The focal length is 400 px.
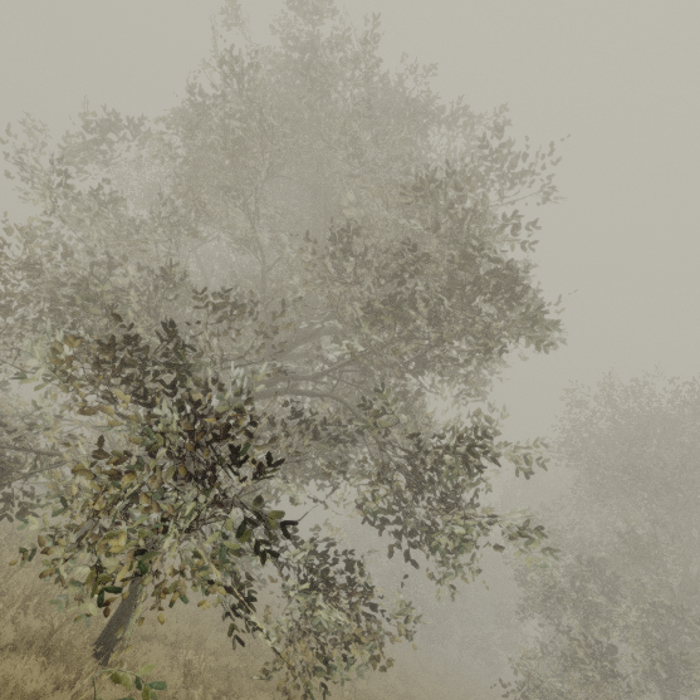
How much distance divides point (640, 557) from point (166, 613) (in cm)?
1484

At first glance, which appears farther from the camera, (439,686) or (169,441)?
(439,686)

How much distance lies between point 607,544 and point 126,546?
794 inches

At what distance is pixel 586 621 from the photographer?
12.8 m

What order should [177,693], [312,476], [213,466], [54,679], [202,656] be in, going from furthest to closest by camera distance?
[312,476] → [202,656] → [177,693] → [54,679] → [213,466]

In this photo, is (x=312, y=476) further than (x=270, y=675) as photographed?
Yes

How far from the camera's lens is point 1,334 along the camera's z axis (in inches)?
283

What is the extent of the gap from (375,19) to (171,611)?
636 inches

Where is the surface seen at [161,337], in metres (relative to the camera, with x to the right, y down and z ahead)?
(-2.35, -0.16, 5.01)

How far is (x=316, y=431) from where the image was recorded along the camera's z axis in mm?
7213

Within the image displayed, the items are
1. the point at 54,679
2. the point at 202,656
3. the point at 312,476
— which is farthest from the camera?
the point at 312,476

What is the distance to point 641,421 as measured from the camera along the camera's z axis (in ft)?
53.6

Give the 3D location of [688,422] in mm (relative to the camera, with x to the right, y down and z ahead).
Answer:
(12183, 2624, 14488)

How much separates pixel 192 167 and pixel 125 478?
9.61 metres

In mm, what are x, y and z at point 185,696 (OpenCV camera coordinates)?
(-2997, 6298, 7280)

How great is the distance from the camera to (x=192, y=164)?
10548 millimetres

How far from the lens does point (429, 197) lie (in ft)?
22.9

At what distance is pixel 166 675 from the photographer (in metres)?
7.37

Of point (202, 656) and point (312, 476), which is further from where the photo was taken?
point (312, 476)

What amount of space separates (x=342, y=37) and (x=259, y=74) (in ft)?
6.25

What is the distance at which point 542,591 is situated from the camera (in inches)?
672

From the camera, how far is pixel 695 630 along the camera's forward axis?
38.1ft
